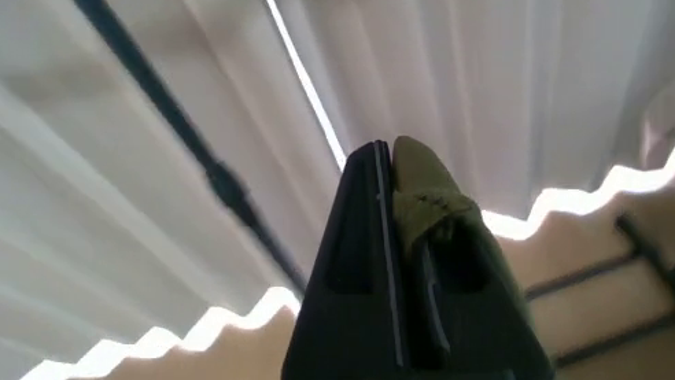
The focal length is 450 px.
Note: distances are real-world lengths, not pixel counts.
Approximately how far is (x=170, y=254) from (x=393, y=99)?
0.609 meters

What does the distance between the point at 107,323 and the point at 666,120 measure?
1456 millimetres

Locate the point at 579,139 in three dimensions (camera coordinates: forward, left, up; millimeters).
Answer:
(990, -545, 115)

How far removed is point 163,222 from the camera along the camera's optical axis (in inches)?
35.66

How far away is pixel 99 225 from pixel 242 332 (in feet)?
1.709

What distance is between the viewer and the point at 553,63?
0.818m

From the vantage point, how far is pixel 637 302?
101.4cm

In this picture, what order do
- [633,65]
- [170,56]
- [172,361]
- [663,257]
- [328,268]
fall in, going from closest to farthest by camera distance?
[328,268] → [170,56] → [633,65] → [663,257] → [172,361]

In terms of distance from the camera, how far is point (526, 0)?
668 mm

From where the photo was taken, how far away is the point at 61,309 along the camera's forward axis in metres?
1.117

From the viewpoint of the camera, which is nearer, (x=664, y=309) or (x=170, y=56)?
(x=170, y=56)

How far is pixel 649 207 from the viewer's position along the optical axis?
1.111 m

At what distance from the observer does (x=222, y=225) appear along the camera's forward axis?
3.224 ft

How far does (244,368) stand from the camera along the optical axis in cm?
122.0

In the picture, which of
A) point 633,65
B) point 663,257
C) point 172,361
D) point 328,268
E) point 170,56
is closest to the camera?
point 328,268

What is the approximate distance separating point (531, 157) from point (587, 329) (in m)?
0.422

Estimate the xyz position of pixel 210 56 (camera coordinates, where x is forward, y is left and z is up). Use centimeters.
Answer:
(69.1, 19.4, 20.5)

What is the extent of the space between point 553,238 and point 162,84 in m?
1.079

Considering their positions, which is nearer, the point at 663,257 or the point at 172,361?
the point at 663,257

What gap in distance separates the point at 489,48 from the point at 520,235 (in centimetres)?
61.2

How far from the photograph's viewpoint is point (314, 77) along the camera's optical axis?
692mm

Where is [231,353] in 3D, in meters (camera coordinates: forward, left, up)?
(1.253, 0.290, -0.444)
